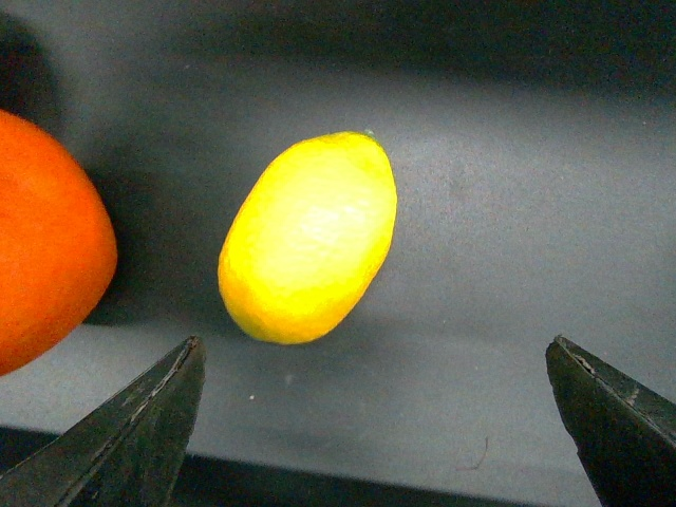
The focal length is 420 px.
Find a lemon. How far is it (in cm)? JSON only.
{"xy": [308, 238], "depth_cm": 13.0}
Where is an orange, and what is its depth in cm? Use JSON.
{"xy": [48, 248], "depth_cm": 13.3}
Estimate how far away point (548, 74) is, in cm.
18.3
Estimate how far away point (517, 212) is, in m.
0.179
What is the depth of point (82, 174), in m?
0.157
